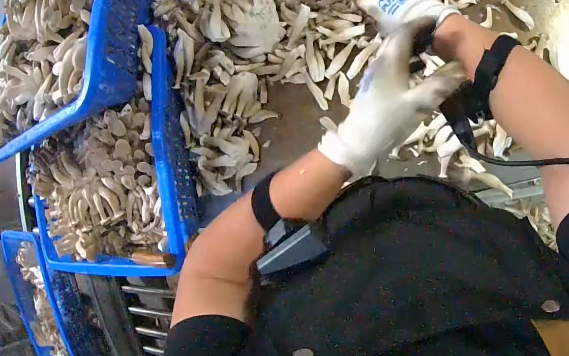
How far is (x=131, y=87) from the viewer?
523 mm

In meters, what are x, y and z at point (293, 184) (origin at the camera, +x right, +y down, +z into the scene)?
(0.008, 0.006, 0.283)

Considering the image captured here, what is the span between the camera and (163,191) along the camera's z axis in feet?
1.66

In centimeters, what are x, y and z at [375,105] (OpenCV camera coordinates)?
(7.7, -6.2, 25.2)

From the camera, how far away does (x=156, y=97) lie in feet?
1.74

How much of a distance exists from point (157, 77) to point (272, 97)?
237 mm

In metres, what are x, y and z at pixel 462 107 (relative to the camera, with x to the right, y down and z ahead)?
(0.168, -0.066, 0.256)

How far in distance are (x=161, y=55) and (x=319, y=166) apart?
1.404 feet

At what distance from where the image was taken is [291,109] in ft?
2.04

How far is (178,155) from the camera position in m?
0.63

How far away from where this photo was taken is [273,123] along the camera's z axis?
0.63m

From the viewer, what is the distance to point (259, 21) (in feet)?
1.75

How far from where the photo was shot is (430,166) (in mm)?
525

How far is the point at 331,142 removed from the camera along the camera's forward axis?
0.918 ft
